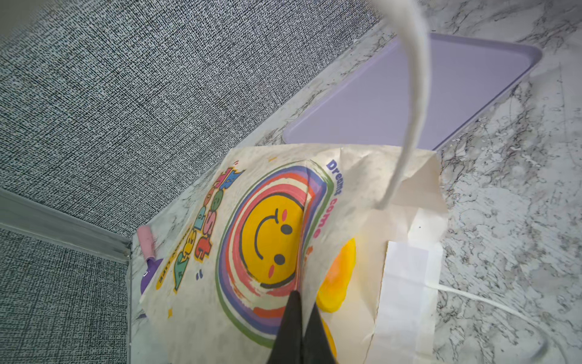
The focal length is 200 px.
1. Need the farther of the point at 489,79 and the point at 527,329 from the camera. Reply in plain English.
In this photo, of the point at 489,79 and the point at 527,329, the more distant one is the point at 489,79.
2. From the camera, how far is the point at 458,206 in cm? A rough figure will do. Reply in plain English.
The camera sees the point at 458,206 at a depth of 25 centimetres.
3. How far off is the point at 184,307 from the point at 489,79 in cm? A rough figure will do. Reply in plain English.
Going straight from the point at 489,79 to the point at 184,307 covers 49 centimetres.
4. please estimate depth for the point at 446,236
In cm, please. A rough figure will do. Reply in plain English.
The range from the camera to the point at 446,236 is 24 centimetres.
